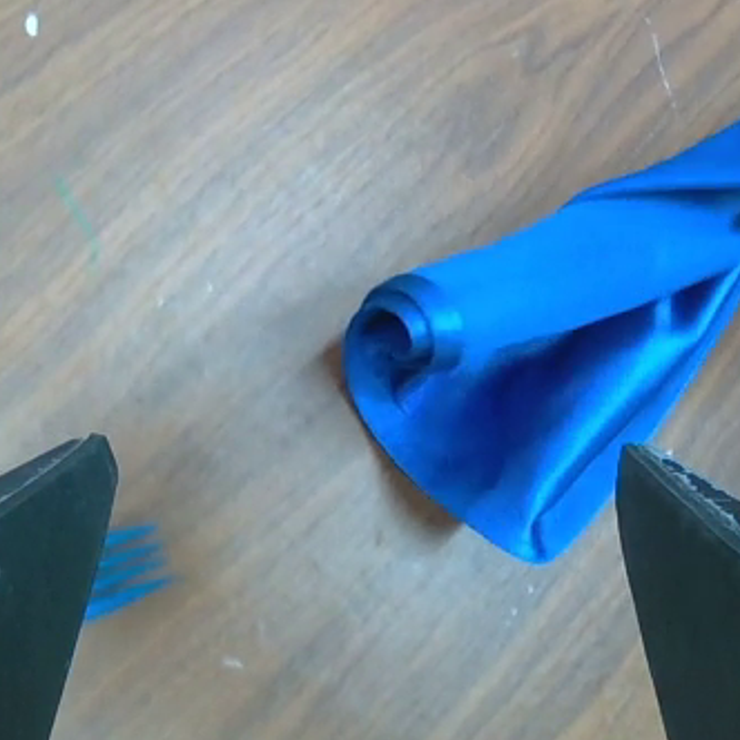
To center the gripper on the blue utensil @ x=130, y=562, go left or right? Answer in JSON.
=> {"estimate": "left"}
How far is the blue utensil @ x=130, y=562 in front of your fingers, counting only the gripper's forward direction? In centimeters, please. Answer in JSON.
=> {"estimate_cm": 4.2}
